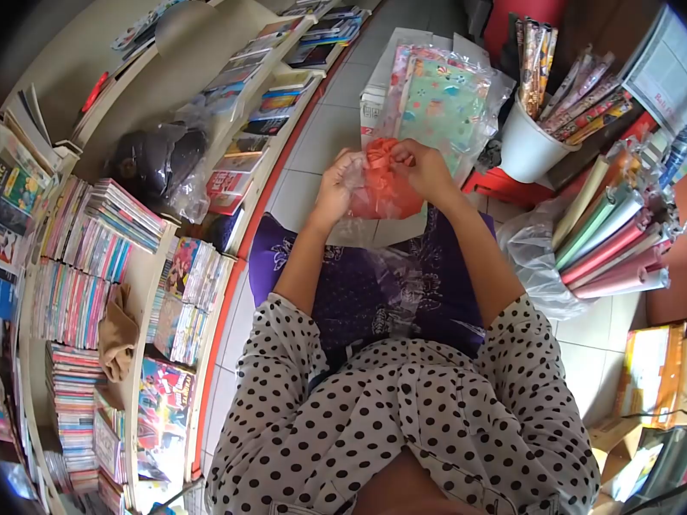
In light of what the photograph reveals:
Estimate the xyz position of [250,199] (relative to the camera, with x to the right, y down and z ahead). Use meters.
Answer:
(-0.301, -0.187, 0.806)

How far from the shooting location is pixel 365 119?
0.742m

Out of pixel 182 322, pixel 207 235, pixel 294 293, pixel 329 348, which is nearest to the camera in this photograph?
pixel 294 293

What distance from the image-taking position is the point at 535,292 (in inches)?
21.51

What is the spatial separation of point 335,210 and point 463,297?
0.272 meters

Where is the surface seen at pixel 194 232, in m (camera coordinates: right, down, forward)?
(-0.507, -0.088, 0.798)

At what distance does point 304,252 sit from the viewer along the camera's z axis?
0.382 meters

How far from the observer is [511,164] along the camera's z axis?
2.117 ft

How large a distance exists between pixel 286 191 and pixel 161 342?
0.698 meters

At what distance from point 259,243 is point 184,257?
35.3 centimetres

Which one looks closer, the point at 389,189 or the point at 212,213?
the point at 389,189

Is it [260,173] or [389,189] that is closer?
[389,189]

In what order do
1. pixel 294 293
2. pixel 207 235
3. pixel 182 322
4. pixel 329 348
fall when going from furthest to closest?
pixel 207 235 > pixel 182 322 > pixel 329 348 > pixel 294 293

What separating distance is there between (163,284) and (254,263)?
0.420 m

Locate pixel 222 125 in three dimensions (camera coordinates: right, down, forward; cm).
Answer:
(-30.1, -32.4, 54.5)

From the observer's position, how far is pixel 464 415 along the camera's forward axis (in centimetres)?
21.0

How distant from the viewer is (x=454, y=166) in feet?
2.266

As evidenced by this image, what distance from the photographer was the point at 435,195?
0.340 m

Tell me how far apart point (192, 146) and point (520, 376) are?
0.709 metres

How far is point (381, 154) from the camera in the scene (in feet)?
1.242

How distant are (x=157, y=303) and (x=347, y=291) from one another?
1.887 ft

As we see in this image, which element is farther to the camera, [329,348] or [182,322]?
[182,322]

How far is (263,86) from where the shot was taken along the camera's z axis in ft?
3.076
